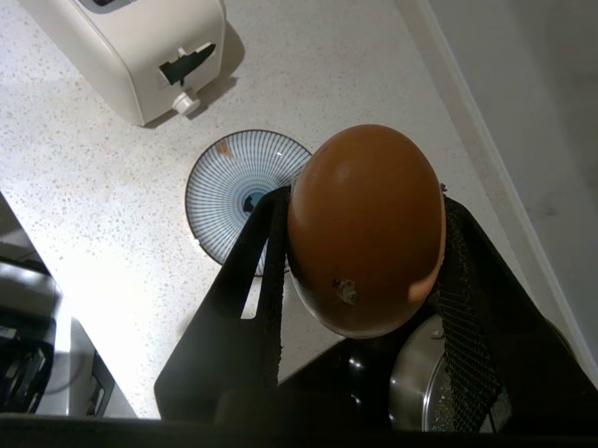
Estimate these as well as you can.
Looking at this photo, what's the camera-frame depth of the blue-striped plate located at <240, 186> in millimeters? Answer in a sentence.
In this image, the depth of the blue-striped plate located at <240, 186> is roughly 482 mm.
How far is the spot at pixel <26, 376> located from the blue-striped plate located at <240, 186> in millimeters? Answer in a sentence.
The Euclidean distance from the spot at pixel <26, 376> to the blue-striped plate located at <240, 186> measures 796 mm.
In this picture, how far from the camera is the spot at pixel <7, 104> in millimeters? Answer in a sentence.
The spot at pixel <7, 104> appears at a camera distance of 435 mm.
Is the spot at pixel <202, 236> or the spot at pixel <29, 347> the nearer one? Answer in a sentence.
Between the spot at pixel <202, 236> and the spot at pixel <29, 347>, the lens is nearest to the spot at pixel <202, 236>.
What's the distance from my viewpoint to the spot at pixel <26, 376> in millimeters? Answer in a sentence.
From the viewpoint of this photo, the spot at pixel <26, 376> is 929 mm away.
